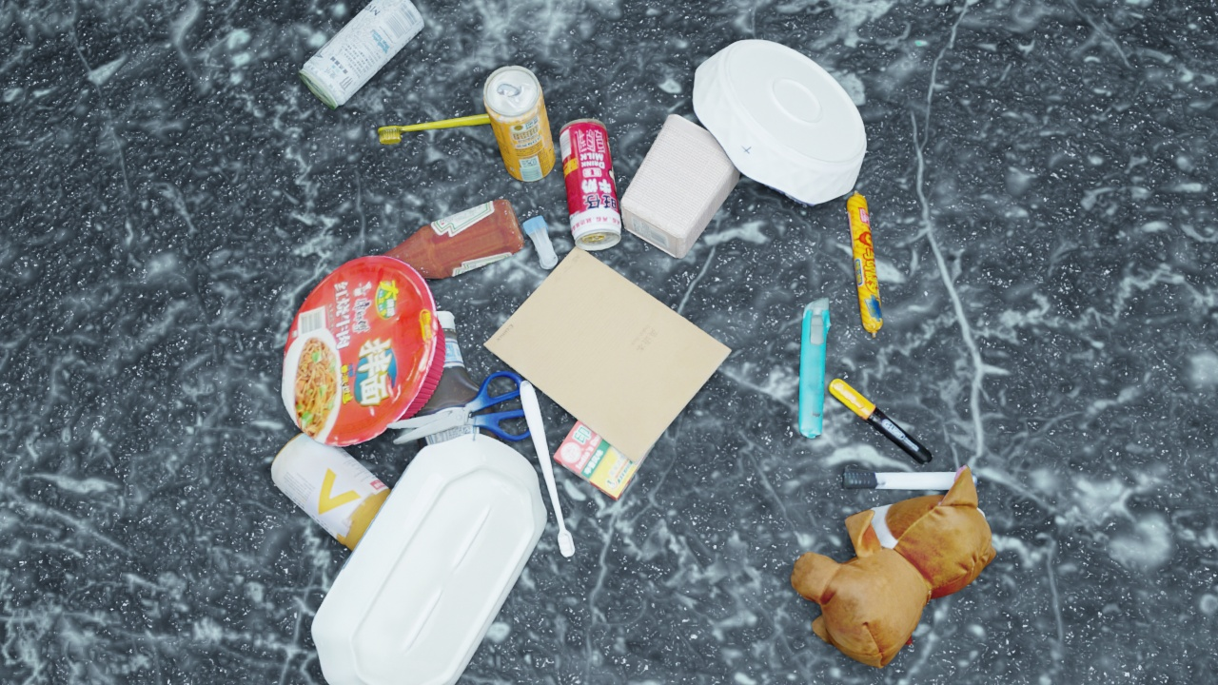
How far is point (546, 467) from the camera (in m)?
0.862
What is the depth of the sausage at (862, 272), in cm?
92.3
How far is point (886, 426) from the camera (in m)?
0.875
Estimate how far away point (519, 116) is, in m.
0.880
